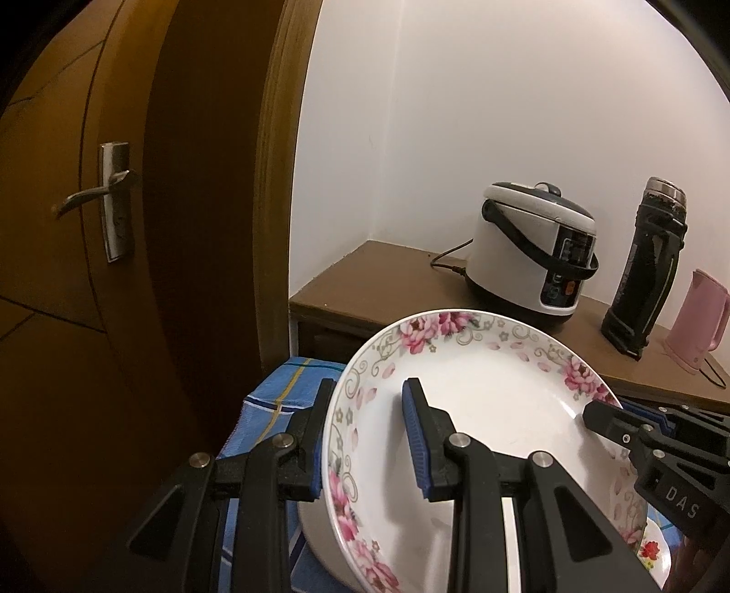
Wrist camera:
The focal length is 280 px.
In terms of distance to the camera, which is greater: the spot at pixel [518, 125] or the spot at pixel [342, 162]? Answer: spot at pixel [518, 125]
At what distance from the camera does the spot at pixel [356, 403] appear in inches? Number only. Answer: 4.6
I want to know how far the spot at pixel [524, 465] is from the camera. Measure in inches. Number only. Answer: 2.7
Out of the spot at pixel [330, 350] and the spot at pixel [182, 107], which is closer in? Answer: spot at pixel [182, 107]
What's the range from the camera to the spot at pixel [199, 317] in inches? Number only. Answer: 12.4
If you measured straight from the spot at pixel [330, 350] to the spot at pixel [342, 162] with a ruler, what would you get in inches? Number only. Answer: 11.5
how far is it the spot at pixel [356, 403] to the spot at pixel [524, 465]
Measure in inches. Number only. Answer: 2.9
